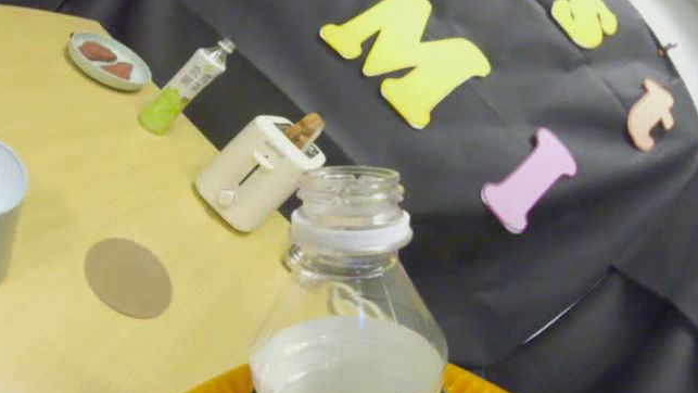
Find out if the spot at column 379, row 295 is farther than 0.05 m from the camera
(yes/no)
Yes.
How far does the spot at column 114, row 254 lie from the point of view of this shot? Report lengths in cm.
Roughly 30.3 cm.
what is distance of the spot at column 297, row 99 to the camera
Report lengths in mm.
Roughly 742 mm.
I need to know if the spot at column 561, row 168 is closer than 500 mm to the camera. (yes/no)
No.
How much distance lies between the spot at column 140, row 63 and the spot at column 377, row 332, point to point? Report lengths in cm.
Roughly 82.7 cm.
